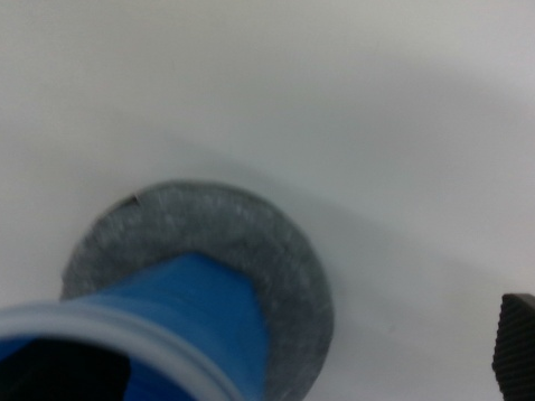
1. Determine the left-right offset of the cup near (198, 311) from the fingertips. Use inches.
1.2 inches to the left
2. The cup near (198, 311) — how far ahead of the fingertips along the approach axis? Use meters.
0.014 meters
